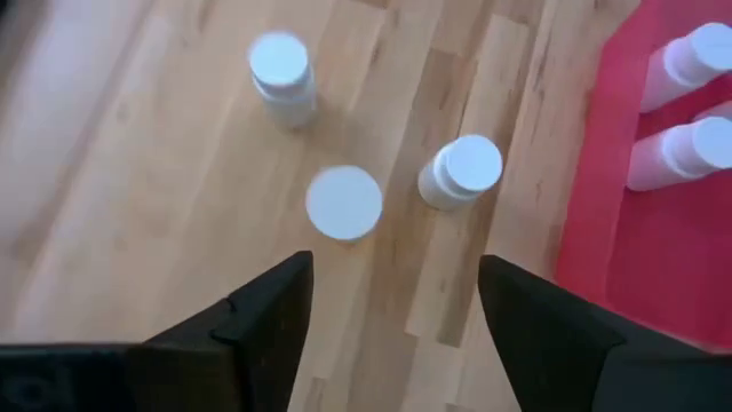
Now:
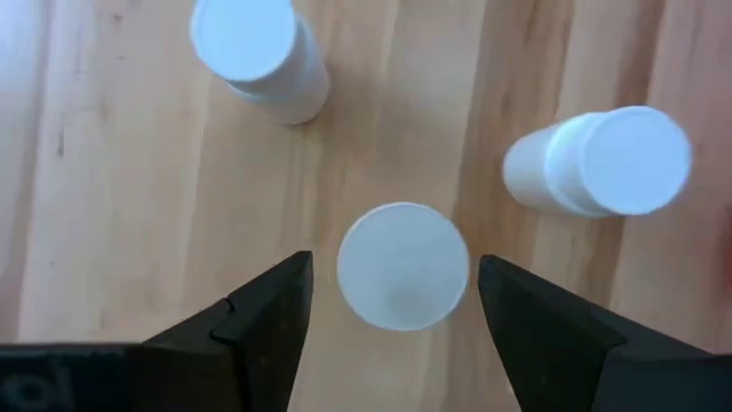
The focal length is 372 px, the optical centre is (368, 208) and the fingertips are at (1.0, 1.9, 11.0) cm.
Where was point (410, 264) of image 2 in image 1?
[348, 203]
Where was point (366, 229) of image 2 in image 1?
[327, 179]
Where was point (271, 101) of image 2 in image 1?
[280, 104]
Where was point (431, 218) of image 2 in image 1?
[365, 179]
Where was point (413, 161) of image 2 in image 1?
[361, 166]
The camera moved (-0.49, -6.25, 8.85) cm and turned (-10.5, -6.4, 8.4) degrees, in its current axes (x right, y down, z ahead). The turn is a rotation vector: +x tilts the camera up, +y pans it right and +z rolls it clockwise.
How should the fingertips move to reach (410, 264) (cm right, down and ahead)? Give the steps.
Same point in image 1: (348, 203)
Lens distortion: small
With the camera's turn undone = (348, 203) rotated by (10.5, 6.4, -8.4) degrees = (384, 134)
Shift in y = 134 - 264 = -130 px
Pixels from centre = 134 - 208 = -74 px
Depth = (focal length × move down - pixels from centre × move ahead) / shift = (372 × (-6.25) - (-74) × 8.85) / (-130) = (-2325 - (-654.9)) / (-130) = -1670.1 / (-130) = 12.8 cm
Right of the camera = (x - centre x) × depth / focal length = (410 - 368) × 12.8 / 372 = 1.4 cm
Down from the camera = (y - centre y) × depth / focal length = (264 - 208) × 12.8 / 372 = 1.9 cm
Offset = (right, down, depth) - fingertips = (1.4, 1.9, 12.8) - (1.0, 1.9, 11.0) = (0.4, 0.0, 1.8) cm
Between the fingers? no
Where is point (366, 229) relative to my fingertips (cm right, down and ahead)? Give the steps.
Same point in image 1: (327, 179)
Lens distortion: small
With the camera's turn undone = (327, 179) rotated by (10.5, 6.4, -8.4) degrees = (359, 113)
Shift in y = 113 - 229 = -116 px
Pixels from centre = 113 - 208 = -95 px
Depth = (focal length × move down - pixels from centre × move ahead) / shift = (372 × (-6.25) - (-95) × 8.85) / (-116) = (-2325 - (-840.75)) / (-116) = -1484.25 / (-116) = 12.8 cm
Right of the camera = (x - centre x) × depth / focal length = (366 - 368) × 12.8 / 372 = -0.1 cm
Down from the camera = (y - centre y) × depth / focal length = (229 - 208) × 12.8 / 372 = 0.7 cm
Offset = (right, down, depth) - fingertips = (-0.1, 0.7, 12.8) - (1.0, 1.9, 11.0) = (-1.1, -1.2, 1.8) cm
Between the fingers? no
